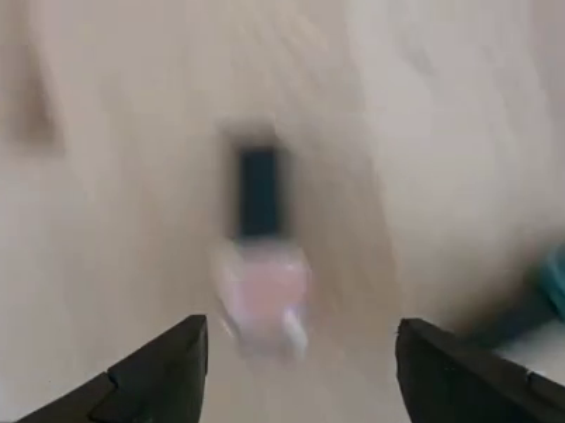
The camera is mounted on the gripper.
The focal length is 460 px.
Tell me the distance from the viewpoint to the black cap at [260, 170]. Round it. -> ~14 cm
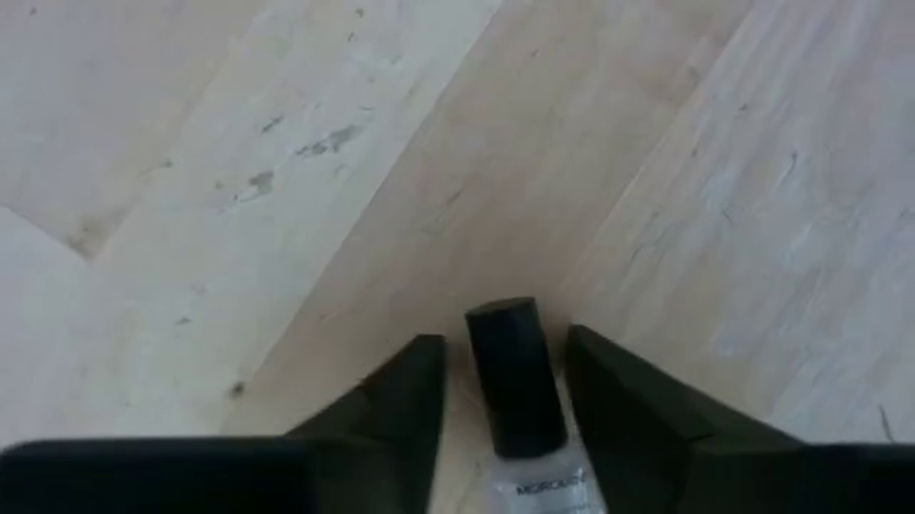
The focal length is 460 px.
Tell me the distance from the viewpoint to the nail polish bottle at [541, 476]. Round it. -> ~10 cm
